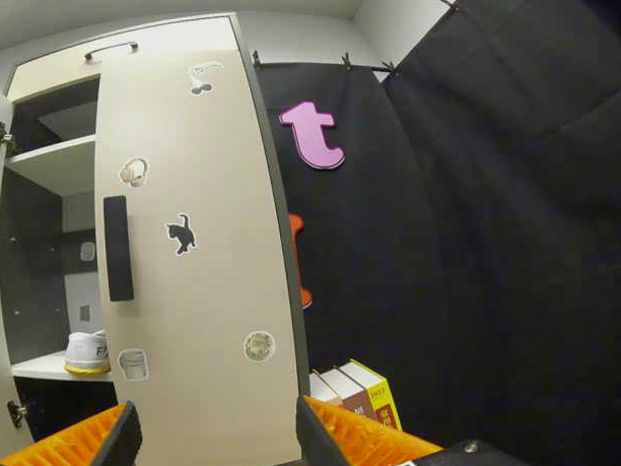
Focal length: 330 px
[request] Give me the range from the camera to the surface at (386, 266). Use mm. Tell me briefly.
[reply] The surface at (386, 266) sits 1032 mm from the camera.
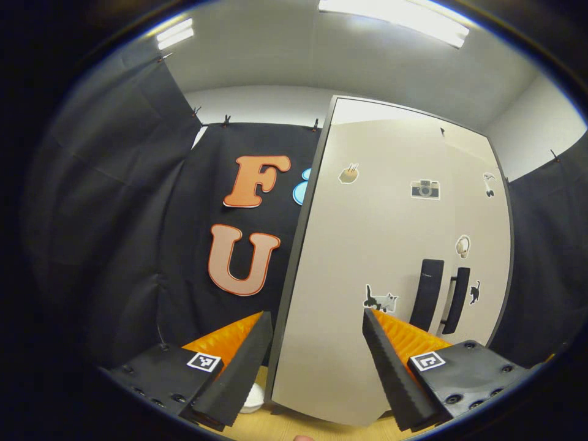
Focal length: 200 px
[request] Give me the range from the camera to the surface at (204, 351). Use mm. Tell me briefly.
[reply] The surface at (204, 351) sits 78 mm from the camera.
